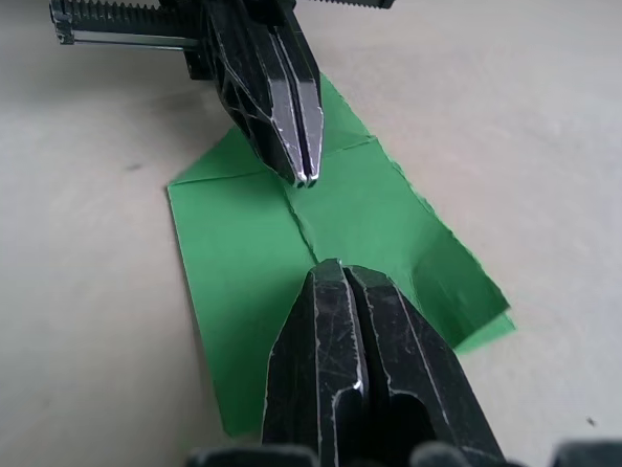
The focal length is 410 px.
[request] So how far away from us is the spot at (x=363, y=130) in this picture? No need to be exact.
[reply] around 156 mm
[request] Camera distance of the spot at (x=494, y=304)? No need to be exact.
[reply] around 112 mm
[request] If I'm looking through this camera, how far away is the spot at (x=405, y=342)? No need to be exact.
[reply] around 66 mm
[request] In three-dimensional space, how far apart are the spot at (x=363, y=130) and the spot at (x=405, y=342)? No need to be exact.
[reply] around 106 mm
